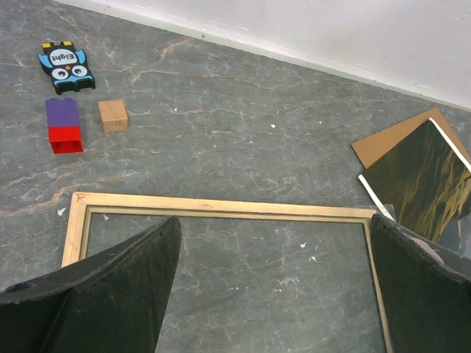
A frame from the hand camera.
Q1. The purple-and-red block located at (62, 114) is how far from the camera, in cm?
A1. It's 38.8 cm away.

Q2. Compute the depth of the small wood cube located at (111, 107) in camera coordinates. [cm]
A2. Maybe 41.9 cm.

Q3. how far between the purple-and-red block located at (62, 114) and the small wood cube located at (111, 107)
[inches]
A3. I'd say 2.2 in.

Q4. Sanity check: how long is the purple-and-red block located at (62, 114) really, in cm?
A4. I'd say 6.5 cm.

